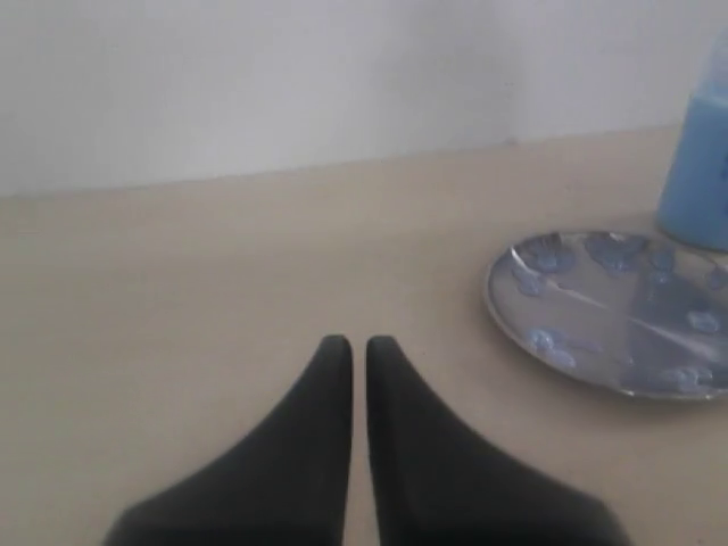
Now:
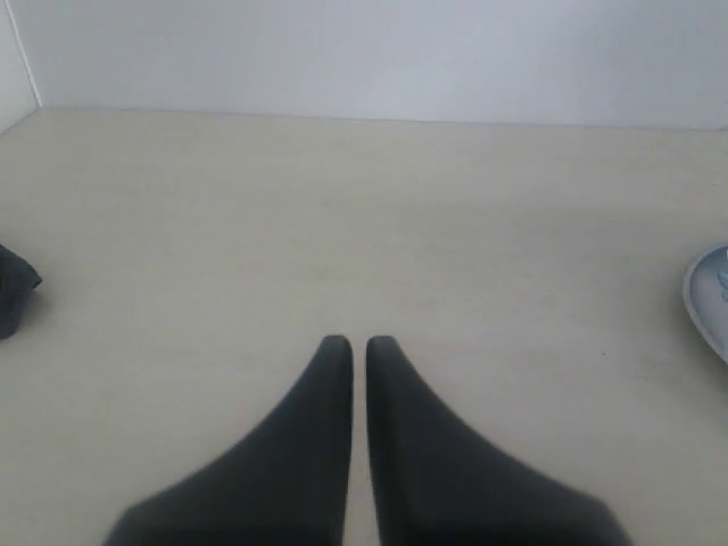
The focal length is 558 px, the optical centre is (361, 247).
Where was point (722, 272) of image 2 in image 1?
[515, 268]
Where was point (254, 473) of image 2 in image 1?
on the gripper
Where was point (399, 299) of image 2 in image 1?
[231, 357]
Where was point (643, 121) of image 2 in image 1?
[442, 143]
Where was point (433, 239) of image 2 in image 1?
[262, 287]
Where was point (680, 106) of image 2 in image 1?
[469, 126]
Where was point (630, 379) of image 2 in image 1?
[449, 384]
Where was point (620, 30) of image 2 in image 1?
[404, 66]
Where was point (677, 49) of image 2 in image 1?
[455, 77]
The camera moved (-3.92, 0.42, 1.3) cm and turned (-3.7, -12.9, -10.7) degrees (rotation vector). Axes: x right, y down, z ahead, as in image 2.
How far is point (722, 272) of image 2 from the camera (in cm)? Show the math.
Same point in image 1: (515, 268)
Lens distortion: small
Corrected for the turn = (515, 268) rotated by (3.7, 12.9, 10.7) degrees = (657, 276)
Parallax in x = 657 − 722 = -65 px
Pixels from centre = 657 − 361 = 296 px
Depth = (focal length × move right − pixels from centre × move ahead) / parallax = (558 × (-3.92) − 296 × 1.3) / (-65) = (-2187.36 − 384.8) / (-65) = -2572.16 / (-65) = 39.6 cm
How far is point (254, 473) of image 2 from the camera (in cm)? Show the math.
Same point in image 1: it moves with the camera, so can't triangulate
Depth ≈ 7.0 cm
